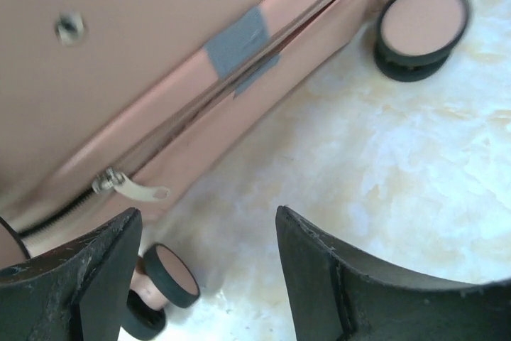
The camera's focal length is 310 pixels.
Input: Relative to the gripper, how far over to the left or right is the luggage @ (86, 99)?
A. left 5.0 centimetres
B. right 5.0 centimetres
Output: A
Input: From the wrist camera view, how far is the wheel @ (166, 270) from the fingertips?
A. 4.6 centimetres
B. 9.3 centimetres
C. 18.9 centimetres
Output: B
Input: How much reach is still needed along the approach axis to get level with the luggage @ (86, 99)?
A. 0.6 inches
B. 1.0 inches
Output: B
